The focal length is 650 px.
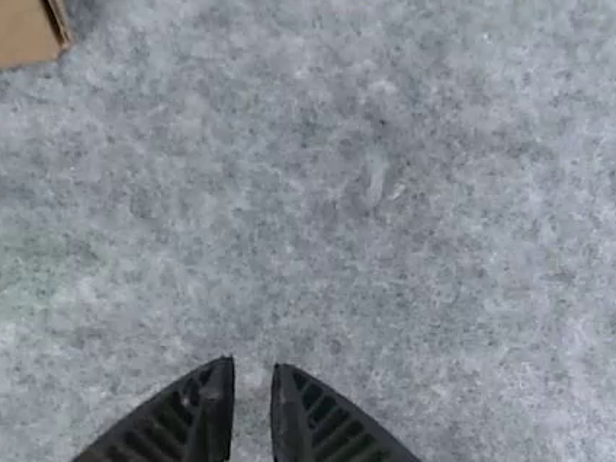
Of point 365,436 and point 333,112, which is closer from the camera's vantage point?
point 365,436

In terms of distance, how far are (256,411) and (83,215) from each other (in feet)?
0.256

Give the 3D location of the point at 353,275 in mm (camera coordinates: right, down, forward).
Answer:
(14, 14, 204)

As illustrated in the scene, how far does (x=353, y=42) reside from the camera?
21.5 cm

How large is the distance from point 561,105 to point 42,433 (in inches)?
7.57

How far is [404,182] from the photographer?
0.211 m

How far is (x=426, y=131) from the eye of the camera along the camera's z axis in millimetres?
215

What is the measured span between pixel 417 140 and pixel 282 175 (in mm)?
45

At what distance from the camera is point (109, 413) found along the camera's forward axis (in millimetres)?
188

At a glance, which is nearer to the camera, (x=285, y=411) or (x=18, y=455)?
(x=285, y=411)

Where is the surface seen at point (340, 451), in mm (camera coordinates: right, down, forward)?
(5, 36, 105)

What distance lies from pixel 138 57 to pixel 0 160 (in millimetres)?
51

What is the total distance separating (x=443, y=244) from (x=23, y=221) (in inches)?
5.05

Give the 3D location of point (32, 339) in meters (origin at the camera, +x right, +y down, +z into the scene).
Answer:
(-0.080, 0.032, 0.189)

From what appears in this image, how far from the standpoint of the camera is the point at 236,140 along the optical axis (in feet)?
0.675

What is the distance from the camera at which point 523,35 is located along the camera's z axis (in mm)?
224

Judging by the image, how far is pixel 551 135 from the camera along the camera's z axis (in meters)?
0.220

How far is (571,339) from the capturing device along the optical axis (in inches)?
8.27

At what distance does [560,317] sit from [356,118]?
0.091 metres

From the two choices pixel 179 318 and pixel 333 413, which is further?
pixel 179 318

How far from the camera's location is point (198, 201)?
0.661 feet
